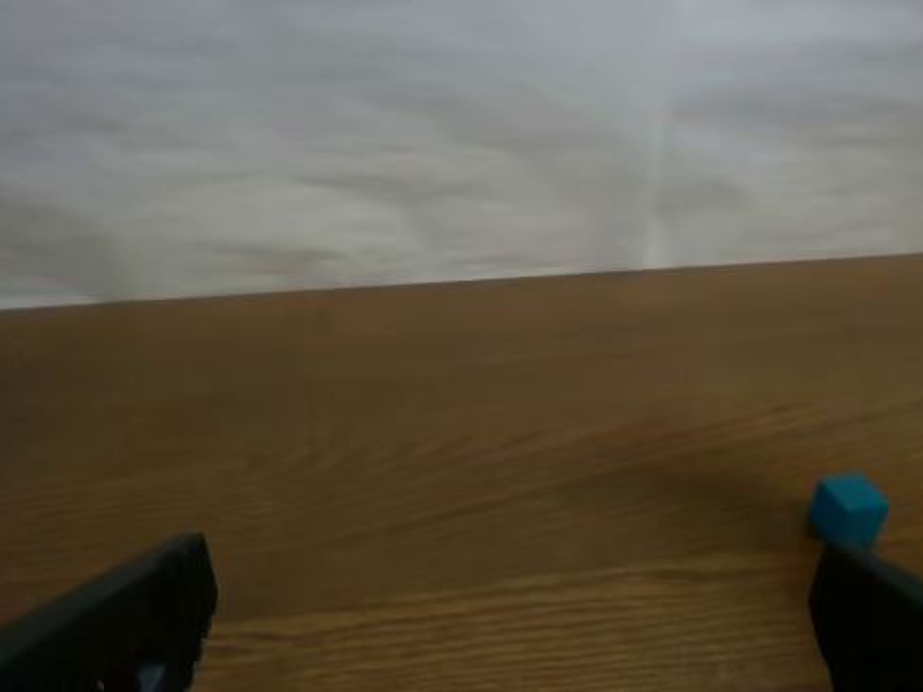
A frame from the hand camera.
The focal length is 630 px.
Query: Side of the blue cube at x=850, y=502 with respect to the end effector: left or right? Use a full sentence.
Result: To line up with the blue cube at x=850, y=502, the gripper must shift right.
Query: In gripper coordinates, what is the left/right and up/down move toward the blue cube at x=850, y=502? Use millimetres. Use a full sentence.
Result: The sideways and vertical offset from the gripper's axis to the blue cube at x=850, y=502 is 170mm right and 145mm down.
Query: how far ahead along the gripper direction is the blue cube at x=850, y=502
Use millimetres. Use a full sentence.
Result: Only counting the approach direction, the blue cube at x=850, y=502 is forward of the fingertip plane by 197mm.
